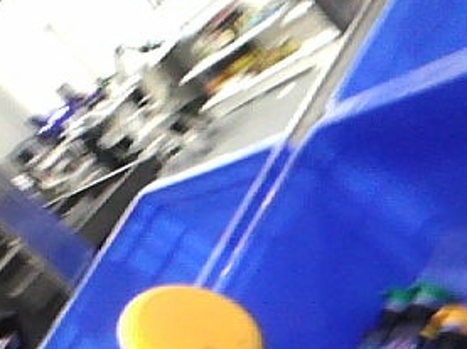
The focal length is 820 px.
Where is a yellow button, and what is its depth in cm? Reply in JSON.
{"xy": [186, 338], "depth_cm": 20.5}
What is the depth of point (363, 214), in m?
0.70
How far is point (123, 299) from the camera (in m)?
1.05
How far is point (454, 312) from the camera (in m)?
0.60
